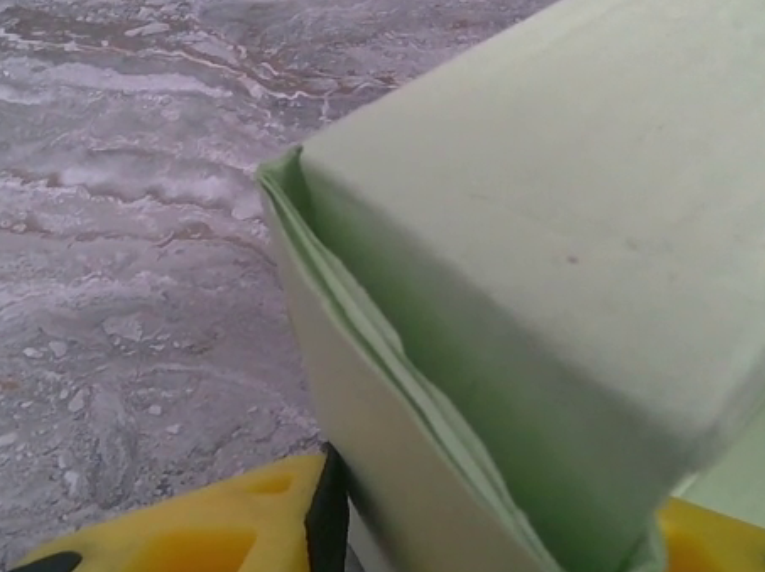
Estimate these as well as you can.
How much do the fingers need to go left or right to get in line with the half-erected pale-green thin-card paper box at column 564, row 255?
1.1 cm to the right
In the tool frame, what's the up/down move from the current aim to the half-erected pale-green thin-card paper box?
4.7 cm up
